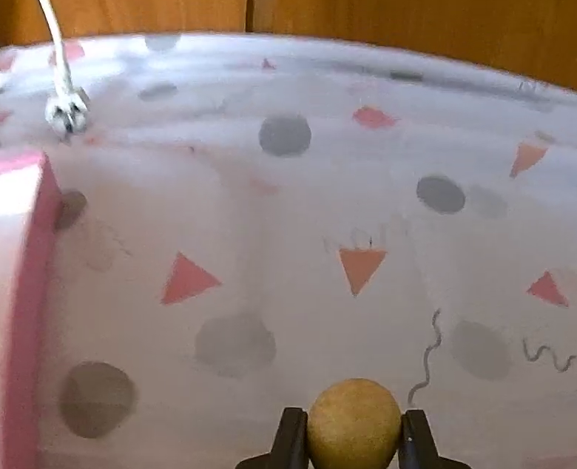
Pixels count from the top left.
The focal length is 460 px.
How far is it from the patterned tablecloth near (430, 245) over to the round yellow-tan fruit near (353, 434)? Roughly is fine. Close to 148 mm.
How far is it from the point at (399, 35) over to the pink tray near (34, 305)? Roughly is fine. Close to 368 mm.
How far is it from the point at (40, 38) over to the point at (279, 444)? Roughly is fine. Close to 445 mm.
